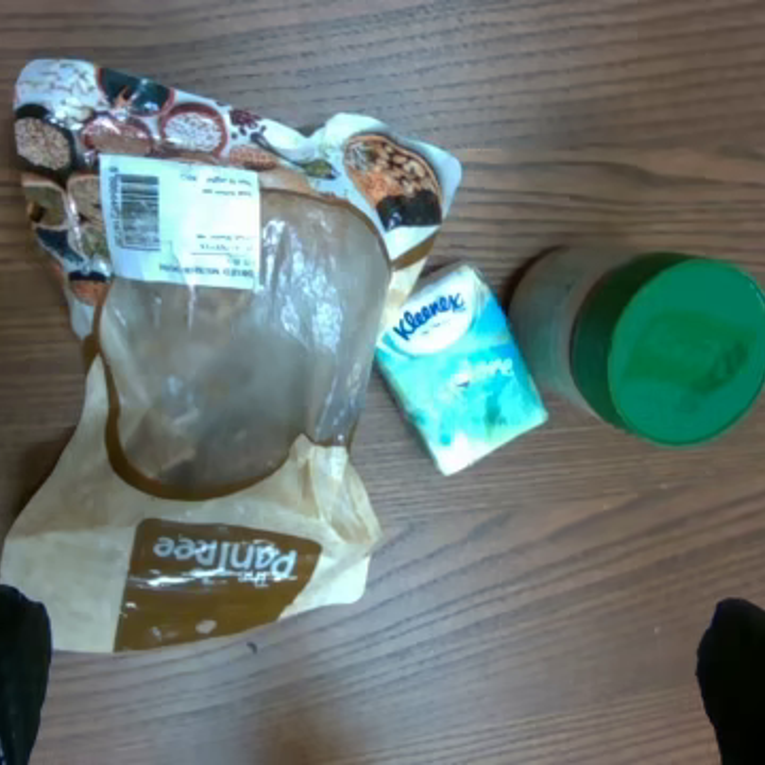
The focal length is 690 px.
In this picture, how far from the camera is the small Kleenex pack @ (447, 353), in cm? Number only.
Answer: 27
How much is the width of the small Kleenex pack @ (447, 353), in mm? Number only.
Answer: 52
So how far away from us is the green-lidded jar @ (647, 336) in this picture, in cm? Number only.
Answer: 23
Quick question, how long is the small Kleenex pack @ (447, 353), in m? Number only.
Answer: 0.07
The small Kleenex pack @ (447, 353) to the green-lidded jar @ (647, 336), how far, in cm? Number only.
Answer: 8
